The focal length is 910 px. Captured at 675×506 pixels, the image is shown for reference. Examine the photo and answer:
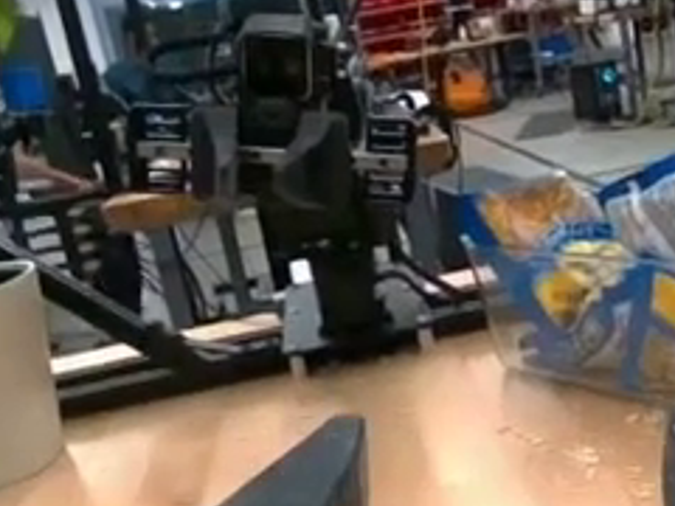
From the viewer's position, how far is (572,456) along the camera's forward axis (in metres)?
0.517

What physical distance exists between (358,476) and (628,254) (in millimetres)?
478

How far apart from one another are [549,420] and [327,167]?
214 mm

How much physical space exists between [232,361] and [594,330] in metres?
0.321

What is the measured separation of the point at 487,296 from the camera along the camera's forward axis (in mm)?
660

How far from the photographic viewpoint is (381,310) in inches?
30.01

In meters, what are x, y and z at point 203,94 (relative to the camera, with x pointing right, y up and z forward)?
(-0.086, 0.103, 0.619)

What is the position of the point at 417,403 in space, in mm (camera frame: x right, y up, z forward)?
(58, -108, 642)

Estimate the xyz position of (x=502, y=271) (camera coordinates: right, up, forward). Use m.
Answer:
(0.116, -0.013, 0.629)

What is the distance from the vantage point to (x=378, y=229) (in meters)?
0.727

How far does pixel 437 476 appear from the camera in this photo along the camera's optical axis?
0.527 m

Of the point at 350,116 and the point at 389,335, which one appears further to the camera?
the point at 389,335

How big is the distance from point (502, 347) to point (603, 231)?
0.146m

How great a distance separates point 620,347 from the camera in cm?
56.1

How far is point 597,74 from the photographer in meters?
5.374

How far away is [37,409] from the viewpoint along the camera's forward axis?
2.208 ft

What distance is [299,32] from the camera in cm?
60.5

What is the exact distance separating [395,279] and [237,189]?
0.269 meters

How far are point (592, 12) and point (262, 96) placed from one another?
5.150 m
